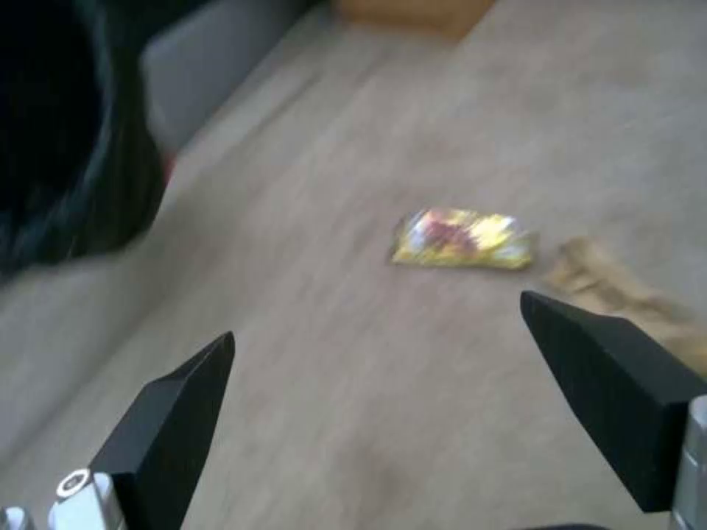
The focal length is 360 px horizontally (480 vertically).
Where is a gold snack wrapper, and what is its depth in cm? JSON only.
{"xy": [435, 236], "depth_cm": 53.3}
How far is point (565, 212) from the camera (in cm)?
52.5
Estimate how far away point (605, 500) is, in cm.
33.2
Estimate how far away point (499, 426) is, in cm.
38.5
